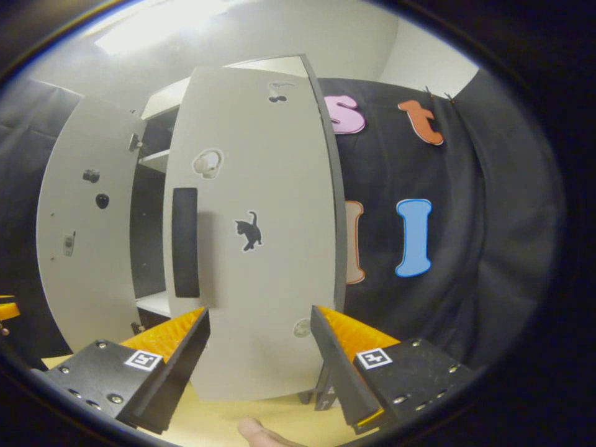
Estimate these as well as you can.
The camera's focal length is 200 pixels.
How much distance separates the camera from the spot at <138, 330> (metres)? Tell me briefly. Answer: The spot at <138, 330> is at a depth of 0.329 metres.
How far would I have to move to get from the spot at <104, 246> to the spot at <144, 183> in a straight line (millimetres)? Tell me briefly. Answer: The distance of the spot at <104, 246> from the spot at <144, 183> is about 251 millimetres.
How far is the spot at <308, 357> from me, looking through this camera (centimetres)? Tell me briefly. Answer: In this image, the depth of the spot at <308, 357> is roughly 29.9 centimetres.
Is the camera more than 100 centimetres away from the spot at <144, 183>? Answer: no
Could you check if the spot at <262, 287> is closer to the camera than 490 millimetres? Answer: yes
